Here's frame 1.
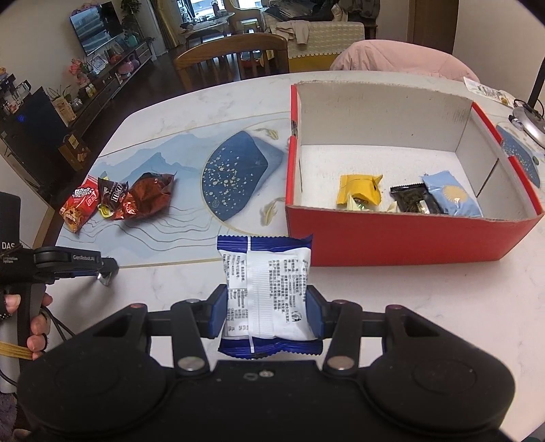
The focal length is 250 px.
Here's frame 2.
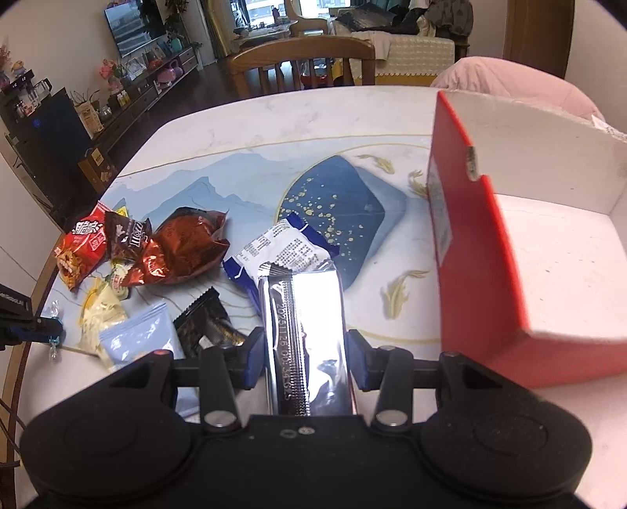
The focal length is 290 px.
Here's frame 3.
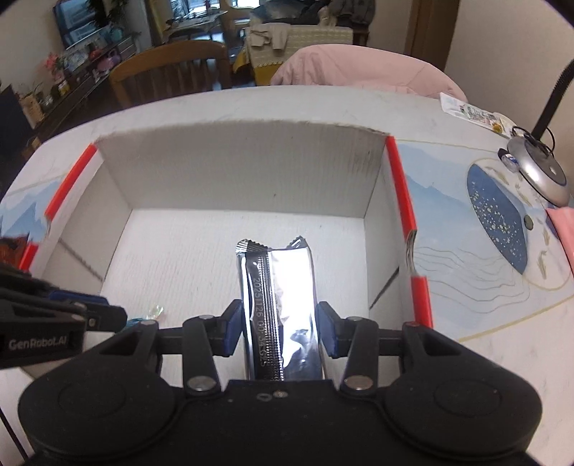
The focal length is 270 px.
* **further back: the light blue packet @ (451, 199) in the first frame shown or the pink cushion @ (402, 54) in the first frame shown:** the pink cushion
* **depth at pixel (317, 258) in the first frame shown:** 25 cm
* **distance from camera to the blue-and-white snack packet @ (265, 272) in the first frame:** 14 cm
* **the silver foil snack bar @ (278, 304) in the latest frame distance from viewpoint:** 14 cm
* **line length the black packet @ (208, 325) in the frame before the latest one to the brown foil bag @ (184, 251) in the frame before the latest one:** 6 cm
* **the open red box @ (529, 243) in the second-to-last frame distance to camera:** 22 cm
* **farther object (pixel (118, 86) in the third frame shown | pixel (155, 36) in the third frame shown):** pixel (155, 36) in the third frame shown
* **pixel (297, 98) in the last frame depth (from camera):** 42 cm
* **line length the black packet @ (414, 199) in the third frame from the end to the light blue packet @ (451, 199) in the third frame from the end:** 5 cm
